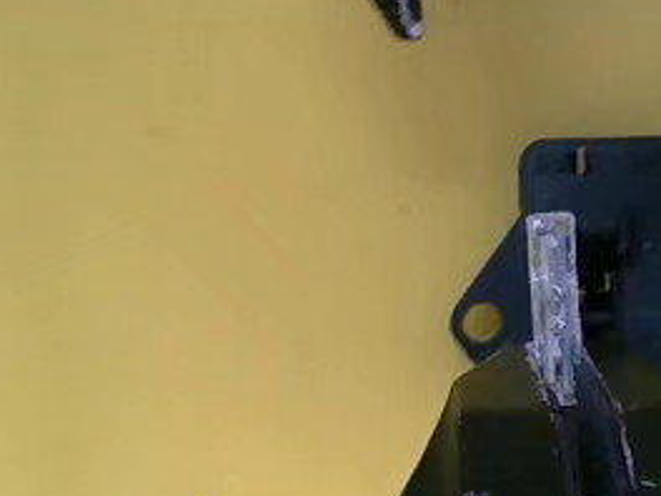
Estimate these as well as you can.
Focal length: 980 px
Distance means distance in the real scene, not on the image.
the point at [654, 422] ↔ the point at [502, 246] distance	0.056 meters
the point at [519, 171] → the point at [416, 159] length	0.019 meters
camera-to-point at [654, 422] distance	0.075 meters
